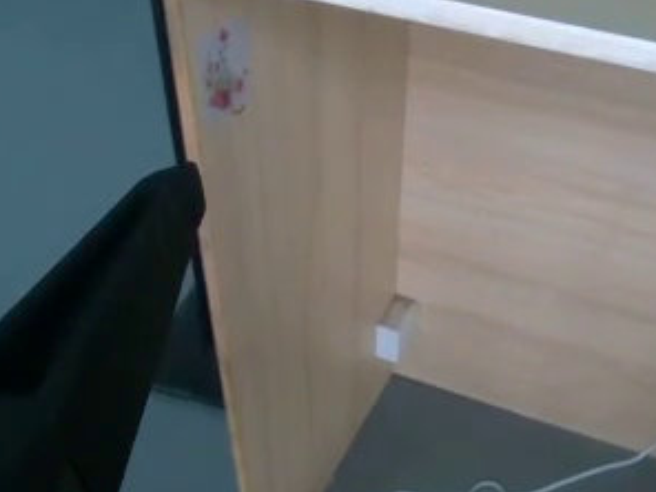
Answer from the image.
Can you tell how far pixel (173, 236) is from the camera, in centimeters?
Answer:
Maybe 12.2 cm.
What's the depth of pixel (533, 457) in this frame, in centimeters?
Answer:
I'd estimate 123.0 cm.
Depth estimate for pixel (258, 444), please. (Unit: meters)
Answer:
Close to 1.016 m.
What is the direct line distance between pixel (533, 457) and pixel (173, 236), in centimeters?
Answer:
The distance is about 122.9 cm.
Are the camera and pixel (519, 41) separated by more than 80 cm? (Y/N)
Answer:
N
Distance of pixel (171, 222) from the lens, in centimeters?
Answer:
Looks like 12.0 cm.
